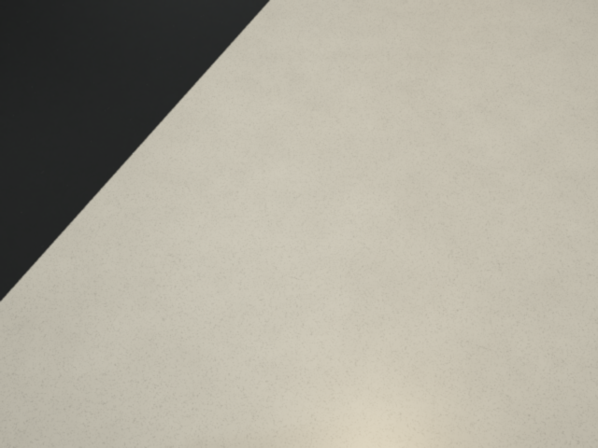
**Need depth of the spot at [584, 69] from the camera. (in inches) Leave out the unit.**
25.7

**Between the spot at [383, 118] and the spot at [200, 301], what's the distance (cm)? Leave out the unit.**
31.4

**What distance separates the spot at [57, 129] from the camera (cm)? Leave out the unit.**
179.6

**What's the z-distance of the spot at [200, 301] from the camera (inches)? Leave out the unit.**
17.4

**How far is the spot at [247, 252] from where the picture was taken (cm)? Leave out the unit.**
47.5

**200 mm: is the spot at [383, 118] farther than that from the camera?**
yes

